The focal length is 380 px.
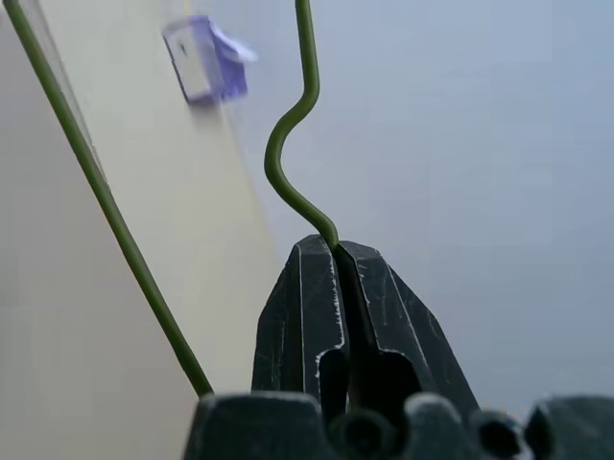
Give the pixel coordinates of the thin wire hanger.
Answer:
[272, 154]

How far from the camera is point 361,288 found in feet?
0.226

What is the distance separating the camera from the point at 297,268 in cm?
7.4

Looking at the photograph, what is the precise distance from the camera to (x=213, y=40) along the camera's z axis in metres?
0.481

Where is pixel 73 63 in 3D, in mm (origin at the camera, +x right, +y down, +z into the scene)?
(-182, -128, 295)

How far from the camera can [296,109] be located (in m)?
0.088

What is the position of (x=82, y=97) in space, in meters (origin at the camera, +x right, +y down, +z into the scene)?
(-0.175, -0.102, 0.296)

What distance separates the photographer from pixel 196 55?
484 mm

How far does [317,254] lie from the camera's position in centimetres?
7.8

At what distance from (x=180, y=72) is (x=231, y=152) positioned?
0.175m

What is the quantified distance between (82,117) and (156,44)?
0.221 meters

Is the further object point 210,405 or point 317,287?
point 317,287

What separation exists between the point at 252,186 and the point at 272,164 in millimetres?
592

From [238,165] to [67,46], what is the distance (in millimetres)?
376

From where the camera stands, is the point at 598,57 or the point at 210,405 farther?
the point at 598,57

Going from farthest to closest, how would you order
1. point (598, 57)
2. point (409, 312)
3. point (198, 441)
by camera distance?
point (598, 57) → point (409, 312) → point (198, 441)

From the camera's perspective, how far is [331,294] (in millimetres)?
68

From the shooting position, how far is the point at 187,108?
19.70 inches
